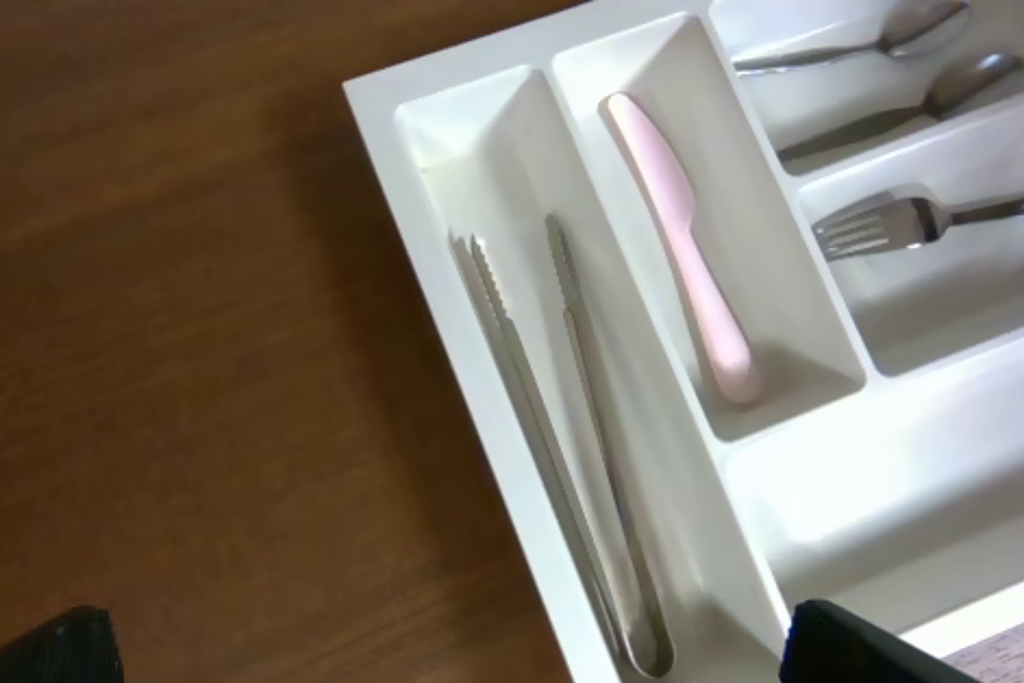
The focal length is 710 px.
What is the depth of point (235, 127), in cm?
37.5
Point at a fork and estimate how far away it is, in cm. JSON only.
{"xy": [901, 225], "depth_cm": 36.4}
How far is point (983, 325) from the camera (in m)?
0.350
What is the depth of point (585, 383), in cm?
35.5
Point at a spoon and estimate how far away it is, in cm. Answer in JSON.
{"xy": [972, 75], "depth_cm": 37.7}
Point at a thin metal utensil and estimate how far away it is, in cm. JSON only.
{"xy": [577, 314], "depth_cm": 35.8}
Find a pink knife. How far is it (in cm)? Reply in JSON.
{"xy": [659, 175], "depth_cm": 37.1}
